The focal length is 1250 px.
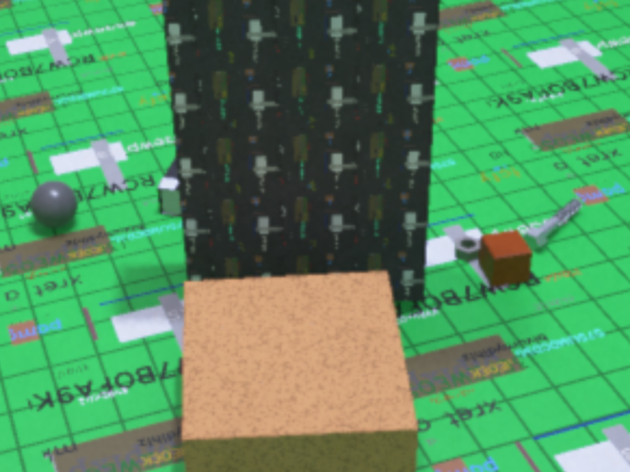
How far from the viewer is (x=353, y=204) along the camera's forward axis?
896mm

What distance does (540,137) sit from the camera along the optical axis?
1.130 metres

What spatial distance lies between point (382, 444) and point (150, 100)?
546mm

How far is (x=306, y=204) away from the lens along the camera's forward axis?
89.5cm

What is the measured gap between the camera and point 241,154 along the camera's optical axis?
34.13 inches

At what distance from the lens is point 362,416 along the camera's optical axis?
0.753 m

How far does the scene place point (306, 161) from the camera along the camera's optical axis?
872 mm

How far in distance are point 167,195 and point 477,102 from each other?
0.320m

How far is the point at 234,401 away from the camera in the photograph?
2.504 feet

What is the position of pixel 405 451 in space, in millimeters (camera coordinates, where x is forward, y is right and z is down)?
(757, 54, 128)

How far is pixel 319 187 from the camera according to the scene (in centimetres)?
88.6

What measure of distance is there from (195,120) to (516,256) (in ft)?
0.879

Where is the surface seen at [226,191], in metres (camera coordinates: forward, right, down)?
(0.885, -0.063, -0.031)

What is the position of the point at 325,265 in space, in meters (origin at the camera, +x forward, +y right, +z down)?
(0.928, 0.008, 0.021)

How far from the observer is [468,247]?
3.287ft
